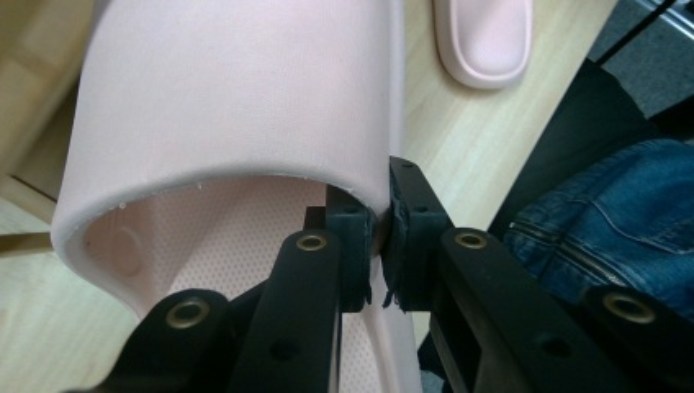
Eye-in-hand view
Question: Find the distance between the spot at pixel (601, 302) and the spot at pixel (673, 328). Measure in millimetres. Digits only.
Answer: 9

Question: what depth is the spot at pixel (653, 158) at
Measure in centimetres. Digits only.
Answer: 37.3

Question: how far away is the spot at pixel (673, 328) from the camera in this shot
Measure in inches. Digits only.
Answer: 2.2

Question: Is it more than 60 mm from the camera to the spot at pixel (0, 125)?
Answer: Yes

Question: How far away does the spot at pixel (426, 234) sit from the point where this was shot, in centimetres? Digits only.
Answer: 8.5

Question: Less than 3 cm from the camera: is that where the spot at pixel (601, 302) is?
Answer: No

